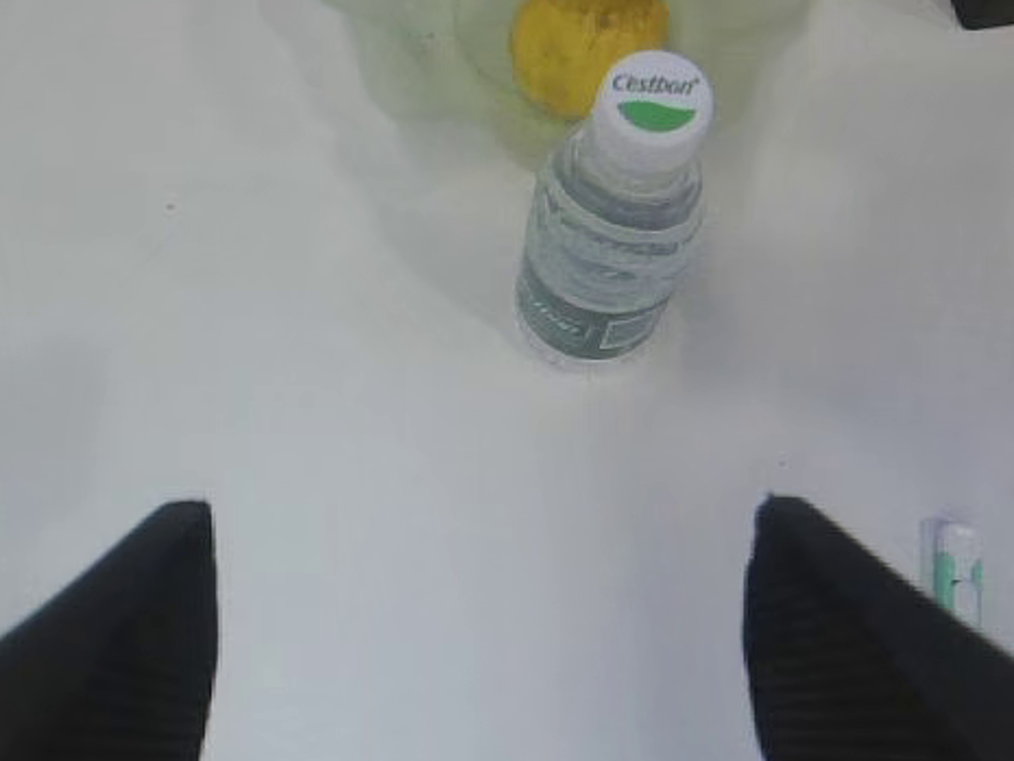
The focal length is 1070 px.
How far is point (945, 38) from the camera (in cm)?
51.1
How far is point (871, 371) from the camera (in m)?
0.450
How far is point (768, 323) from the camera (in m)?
0.457
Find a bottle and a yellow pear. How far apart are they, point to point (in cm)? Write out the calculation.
Bottle: at (618, 199), depth ≈ 31.8 cm
Yellow pear: at (598, 11), depth ≈ 43.7 cm
Difference across the image ≈ 8.7 cm
Depth difference = 43.7 - 31.8 = 11.9 cm
Straight-line distance = √(difference across the image² + depth difference²) = √(8.7² + 11.9²) = 14.7 cm
